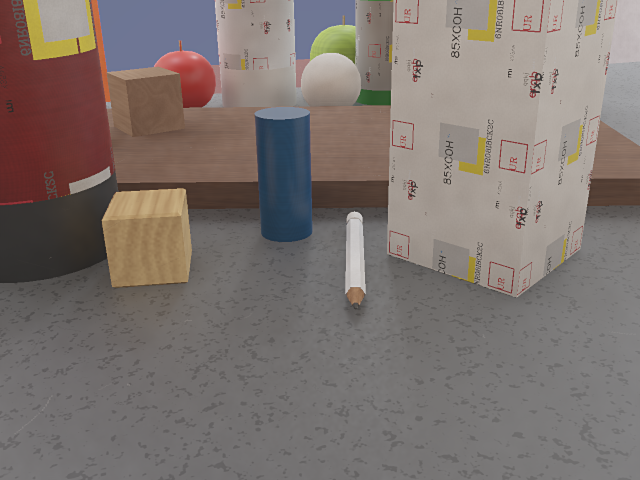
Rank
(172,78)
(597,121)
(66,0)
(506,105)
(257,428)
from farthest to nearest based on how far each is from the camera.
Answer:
(172,78), (597,121), (66,0), (506,105), (257,428)

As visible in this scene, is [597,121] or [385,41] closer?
[597,121]

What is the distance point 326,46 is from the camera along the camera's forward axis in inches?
27.96

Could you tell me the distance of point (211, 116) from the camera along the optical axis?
56.9 cm

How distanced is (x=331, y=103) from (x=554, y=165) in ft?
1.130

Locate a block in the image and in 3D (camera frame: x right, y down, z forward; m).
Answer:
[146, 100], at (-0.130, -0.105, 0.507)

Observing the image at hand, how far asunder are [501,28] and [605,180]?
17.3 centimetres

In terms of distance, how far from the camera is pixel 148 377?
25.3 centimetres

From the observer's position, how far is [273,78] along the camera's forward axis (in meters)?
0.651

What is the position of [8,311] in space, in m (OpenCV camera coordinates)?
(-0.139, 0.032, 0.301)

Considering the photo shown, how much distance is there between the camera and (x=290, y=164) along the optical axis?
1.149ft

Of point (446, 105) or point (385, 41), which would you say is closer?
point (446, 105)

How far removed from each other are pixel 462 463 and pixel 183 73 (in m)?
0.506

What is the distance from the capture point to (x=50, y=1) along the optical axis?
29.4 cm

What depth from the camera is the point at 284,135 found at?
1.127ft

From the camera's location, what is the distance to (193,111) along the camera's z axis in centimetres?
58.7

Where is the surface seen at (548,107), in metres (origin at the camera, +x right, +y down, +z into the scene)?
(0.094, -0.054, 0.277)

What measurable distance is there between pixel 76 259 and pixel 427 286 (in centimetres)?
17.3
